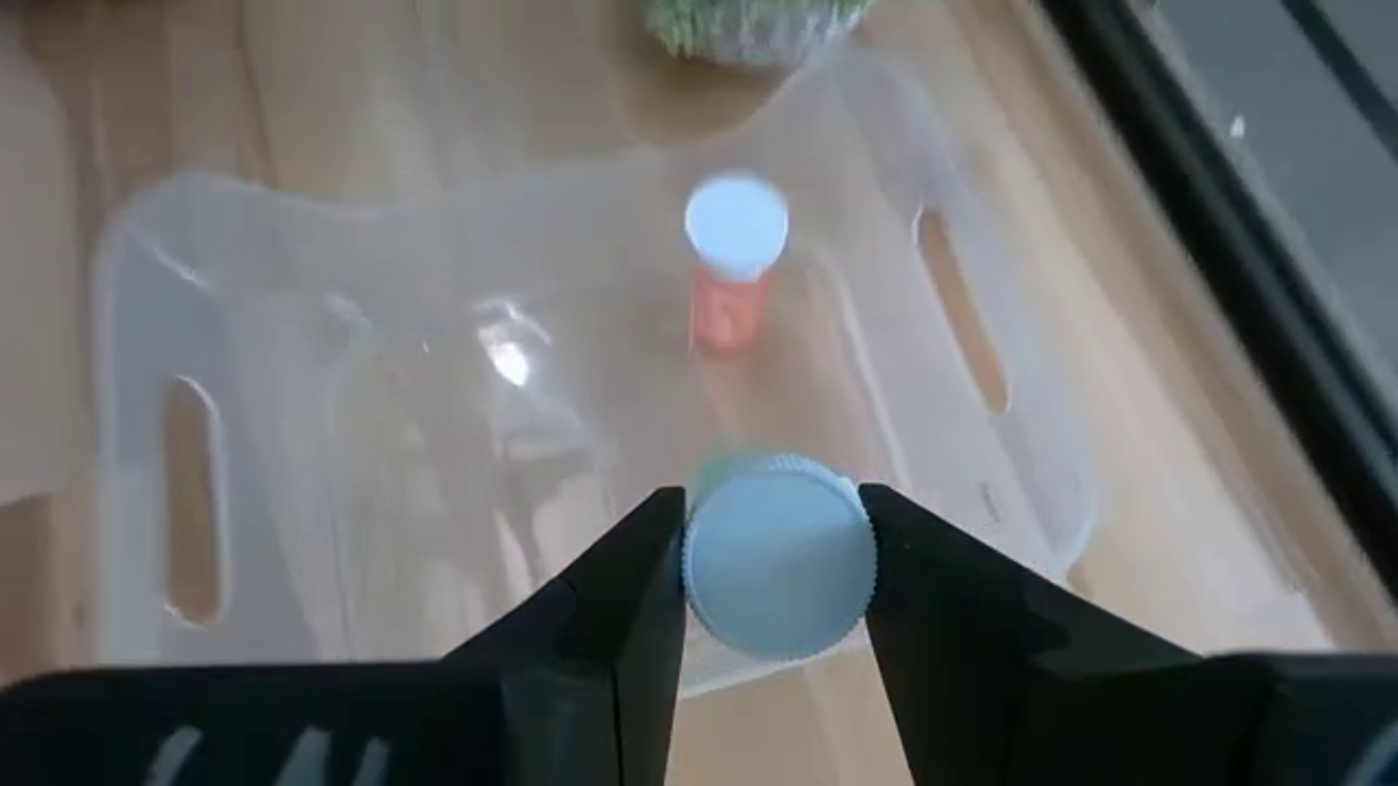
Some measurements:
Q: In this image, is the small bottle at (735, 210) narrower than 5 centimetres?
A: yes
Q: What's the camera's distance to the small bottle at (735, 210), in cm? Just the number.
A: 16.5
